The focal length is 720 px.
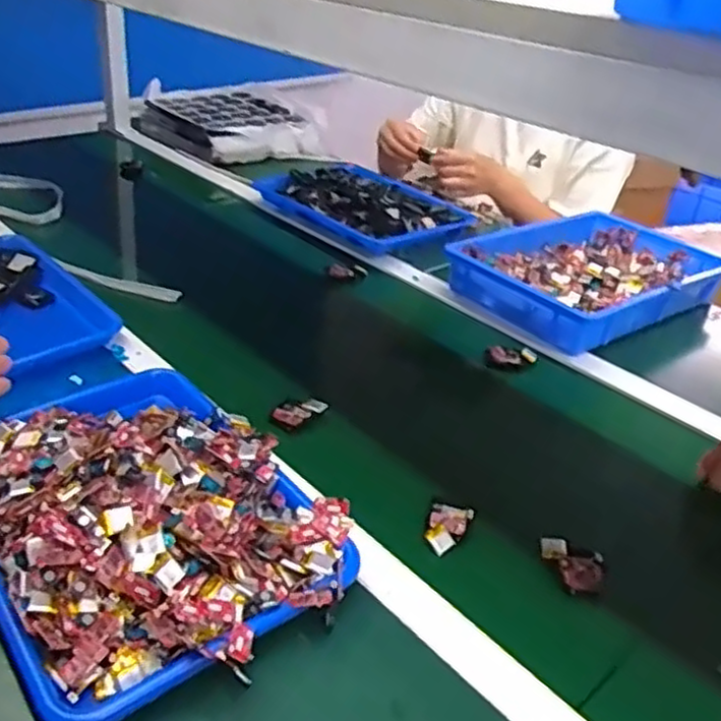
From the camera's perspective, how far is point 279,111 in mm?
1488

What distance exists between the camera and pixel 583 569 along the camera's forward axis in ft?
1.95

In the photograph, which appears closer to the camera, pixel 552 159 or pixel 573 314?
pixel 573 314

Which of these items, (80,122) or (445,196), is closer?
(445,196)

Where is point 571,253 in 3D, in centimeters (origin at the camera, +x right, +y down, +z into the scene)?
(29.7, -15.1, 105.6)

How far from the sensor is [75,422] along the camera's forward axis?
631mm

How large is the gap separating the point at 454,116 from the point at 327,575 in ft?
3.54

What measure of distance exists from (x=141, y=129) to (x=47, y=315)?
0.79 meters

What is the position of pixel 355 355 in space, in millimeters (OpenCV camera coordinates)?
(-9, -8, 1167)

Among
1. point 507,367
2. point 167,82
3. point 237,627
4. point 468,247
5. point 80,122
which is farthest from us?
point 80,122

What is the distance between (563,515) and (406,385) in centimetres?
34.2

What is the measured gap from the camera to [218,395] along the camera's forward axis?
932 mm

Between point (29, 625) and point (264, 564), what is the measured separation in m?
0.16

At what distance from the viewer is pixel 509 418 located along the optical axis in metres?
1.30

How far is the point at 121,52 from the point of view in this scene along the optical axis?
1414 mm

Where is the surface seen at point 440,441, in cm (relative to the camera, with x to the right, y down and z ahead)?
(14.2, 14.5, 130.7)

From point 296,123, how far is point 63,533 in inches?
43.24

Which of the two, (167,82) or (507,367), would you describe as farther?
(167,82)

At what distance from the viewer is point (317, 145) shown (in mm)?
1447

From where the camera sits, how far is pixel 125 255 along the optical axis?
1708mm

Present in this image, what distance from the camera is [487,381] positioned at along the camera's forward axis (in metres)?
1.30

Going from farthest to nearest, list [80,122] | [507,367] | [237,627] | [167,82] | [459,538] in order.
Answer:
[80,122] → [167,82] → [507,367] → [459,538] → [237,627]

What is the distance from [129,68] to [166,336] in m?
0.88
